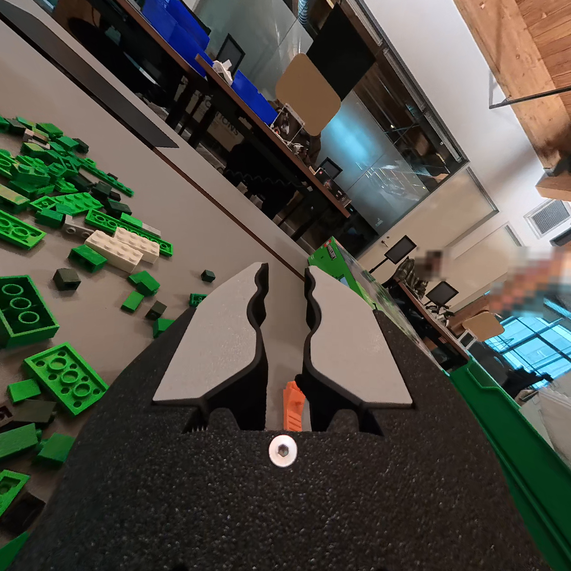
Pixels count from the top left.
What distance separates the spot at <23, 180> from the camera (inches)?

approx. 6.0in

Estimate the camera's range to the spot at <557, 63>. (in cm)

approx. 265.4cm

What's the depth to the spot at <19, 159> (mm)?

approx. 168mm

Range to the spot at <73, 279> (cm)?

approx. 13.5cm

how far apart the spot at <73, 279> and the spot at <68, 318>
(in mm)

approx. 22mm

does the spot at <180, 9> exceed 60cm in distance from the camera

yep

